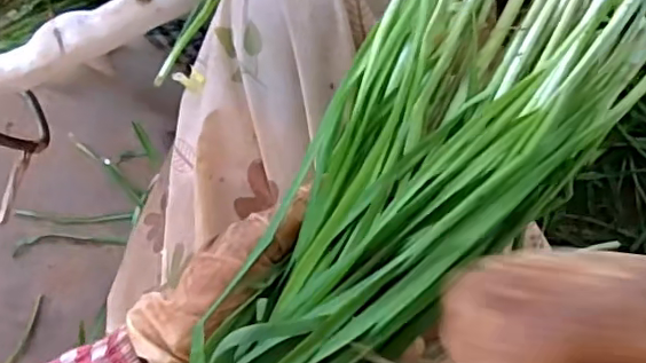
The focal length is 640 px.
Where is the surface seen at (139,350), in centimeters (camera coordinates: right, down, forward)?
(-8.5, 7.8, 28.7)

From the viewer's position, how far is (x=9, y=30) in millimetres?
486

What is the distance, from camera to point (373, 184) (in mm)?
295

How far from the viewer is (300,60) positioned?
0.334 m

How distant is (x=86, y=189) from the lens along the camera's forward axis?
80.2 centimetres

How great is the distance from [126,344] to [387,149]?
15.2 cm

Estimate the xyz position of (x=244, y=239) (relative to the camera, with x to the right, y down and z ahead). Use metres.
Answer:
(-0.037, 0.028, 0.295)

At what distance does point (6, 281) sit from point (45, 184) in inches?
5.04

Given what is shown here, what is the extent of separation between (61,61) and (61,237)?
0.425 metres

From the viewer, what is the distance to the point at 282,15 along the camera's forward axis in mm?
335

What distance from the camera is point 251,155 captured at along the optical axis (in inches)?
13.68

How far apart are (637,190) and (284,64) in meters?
0.503

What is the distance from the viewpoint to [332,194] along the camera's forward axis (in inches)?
11.78

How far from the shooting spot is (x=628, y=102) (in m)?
0.294

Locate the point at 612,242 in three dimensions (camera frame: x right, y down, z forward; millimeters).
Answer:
(309, 66, 688)

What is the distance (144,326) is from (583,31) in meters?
0.243

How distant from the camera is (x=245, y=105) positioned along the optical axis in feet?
1.133

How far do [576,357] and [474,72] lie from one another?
194 mm
